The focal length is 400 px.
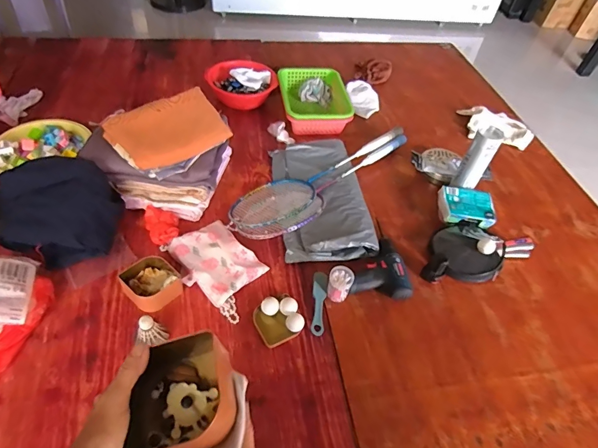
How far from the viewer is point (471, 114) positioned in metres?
1.420

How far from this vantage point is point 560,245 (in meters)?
1.090

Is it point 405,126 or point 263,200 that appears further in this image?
point 405,126

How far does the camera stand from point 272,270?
3.144ft

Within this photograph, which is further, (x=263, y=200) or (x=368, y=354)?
(x=263, y=200)

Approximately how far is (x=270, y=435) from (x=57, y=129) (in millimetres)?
987

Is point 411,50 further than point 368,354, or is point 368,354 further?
point 411,50

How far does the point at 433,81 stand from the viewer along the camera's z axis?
1577 mm

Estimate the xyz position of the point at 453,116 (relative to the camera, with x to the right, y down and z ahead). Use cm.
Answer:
(55.3, -38.5, 144.3)

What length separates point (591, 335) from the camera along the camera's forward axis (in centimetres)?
94.3

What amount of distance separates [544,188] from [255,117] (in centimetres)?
95.1

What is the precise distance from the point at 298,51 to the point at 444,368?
141.2 centimetres

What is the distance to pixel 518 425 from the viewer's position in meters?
0.778

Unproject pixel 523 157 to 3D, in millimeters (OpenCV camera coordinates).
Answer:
(751, -224, 1352)

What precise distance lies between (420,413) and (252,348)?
0.352 meters

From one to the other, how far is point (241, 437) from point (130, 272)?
1.897ft

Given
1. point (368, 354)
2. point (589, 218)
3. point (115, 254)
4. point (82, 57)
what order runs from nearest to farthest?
point (368, 354), point (115, 254), point (589, 218), point (82, 57)

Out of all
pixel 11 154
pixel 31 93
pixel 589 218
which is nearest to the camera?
pixel 11 154

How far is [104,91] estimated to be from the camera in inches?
54.41

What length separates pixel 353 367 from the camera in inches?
32.46

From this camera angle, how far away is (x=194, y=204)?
0.999 meters

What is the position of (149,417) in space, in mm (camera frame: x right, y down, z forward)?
(-151, 196, 396)

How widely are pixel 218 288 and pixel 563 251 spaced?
2.970 feet
